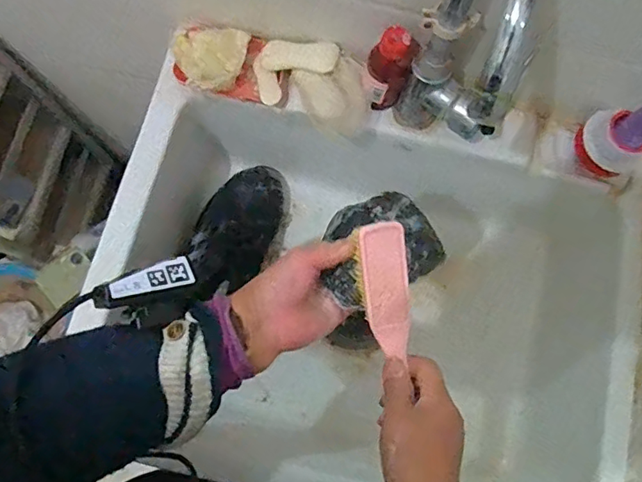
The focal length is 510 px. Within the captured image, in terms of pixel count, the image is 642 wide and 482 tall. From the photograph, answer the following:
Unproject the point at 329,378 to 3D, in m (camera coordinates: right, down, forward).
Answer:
(0.012, 0.187, 0.699)

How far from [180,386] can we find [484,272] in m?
0.50

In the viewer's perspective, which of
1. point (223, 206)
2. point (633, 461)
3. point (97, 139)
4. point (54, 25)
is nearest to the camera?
point (633, 461)

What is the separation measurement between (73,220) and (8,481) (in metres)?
0.90

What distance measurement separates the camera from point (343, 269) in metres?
0.46

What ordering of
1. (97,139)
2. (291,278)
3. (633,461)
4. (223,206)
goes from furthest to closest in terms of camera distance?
1. (97,139)
2. (223,206)
3. (633,461)
4. (291,278)

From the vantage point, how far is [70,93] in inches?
41.08

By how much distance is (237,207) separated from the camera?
689 mm

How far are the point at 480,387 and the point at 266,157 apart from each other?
0.44m

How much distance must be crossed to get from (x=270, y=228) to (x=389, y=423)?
345mm

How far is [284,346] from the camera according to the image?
421mm

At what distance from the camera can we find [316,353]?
713 mm

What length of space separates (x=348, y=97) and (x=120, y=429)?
1.297ft

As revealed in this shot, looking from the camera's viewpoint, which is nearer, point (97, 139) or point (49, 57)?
point (49, 57)

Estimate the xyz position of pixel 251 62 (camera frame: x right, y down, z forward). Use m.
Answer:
(-0.080, -0.206, 0.595)

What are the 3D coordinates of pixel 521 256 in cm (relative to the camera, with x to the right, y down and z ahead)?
(28.0, 2.1, 71.7)

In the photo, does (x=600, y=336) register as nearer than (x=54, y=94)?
Yes

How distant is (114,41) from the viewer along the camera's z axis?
3.384 ft

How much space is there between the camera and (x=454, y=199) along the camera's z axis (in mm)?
735

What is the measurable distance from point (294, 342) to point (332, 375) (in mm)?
295

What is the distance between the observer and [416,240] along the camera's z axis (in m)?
0.45

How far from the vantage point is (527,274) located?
71.2 centimetres

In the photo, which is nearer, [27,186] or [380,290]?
[380,290]
